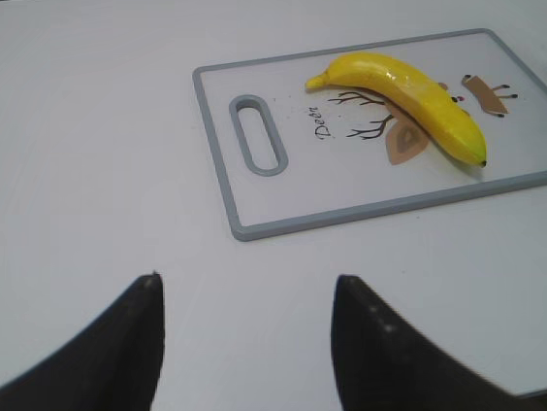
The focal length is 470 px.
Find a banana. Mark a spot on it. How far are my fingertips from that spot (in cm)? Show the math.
Where the fingertips would meet: at (247, 314), depth ≈ 12.0 cm
Banana: at (384, 75), depth ≈ 47.4 cm
Ahead = object depth − fingertip depth = 47.4 − 12.0 = 35.4 cm
Right of the fingertips ≈ 14.2 cm
Down from the fingertips ≈ -14.1 cm
Total distance = √(ahead² + right² + down²) = √(35.4² + 14.2² + (-14.1)²) = 40.7 cm
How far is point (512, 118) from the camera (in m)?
0.48
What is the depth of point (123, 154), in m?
0.45
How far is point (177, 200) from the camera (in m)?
0.42
